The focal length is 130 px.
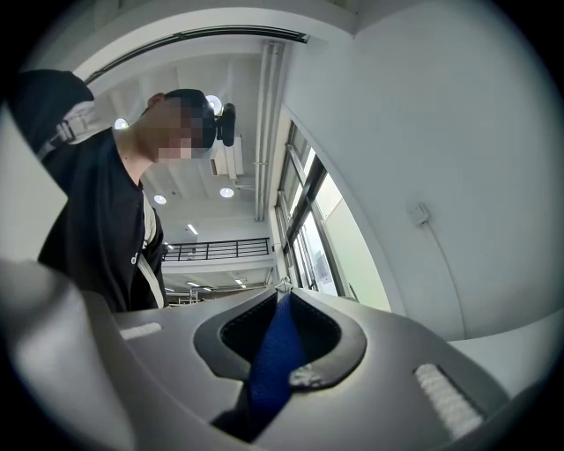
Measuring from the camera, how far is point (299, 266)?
3.079 meters

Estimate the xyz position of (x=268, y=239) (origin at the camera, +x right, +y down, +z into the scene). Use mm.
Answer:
(-734, 675, 5809)

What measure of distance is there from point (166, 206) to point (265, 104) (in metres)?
5.499

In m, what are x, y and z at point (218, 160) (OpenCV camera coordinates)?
(-2.145, -2.050, 3.859)

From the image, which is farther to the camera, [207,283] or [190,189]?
[207,283]

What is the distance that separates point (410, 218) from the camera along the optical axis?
49.2 cm

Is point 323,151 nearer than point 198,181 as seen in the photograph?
Yes

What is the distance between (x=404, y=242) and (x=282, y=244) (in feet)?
13.312

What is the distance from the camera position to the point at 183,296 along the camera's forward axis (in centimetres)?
480.7

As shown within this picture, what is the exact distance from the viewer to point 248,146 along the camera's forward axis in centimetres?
375.6

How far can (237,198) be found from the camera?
5.530 m

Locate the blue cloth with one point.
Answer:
[274, 361]

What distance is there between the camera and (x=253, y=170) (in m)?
4.611

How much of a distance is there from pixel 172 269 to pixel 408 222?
6.663 meters

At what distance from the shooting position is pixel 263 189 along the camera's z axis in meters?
4.895

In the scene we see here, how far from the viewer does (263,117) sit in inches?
108.13

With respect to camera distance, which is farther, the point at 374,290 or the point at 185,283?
the point at 185,283

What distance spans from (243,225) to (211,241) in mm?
1551
